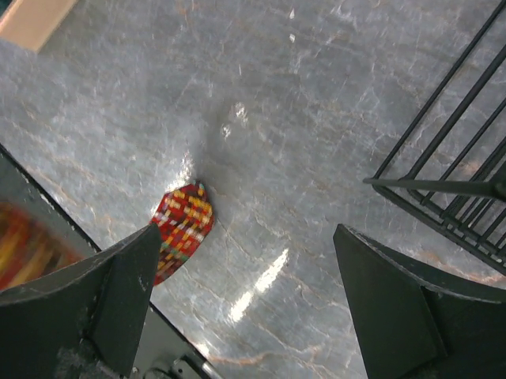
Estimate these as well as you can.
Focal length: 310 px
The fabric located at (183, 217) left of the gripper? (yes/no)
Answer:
yes
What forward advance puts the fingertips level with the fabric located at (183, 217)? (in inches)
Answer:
4.3 in ahead.
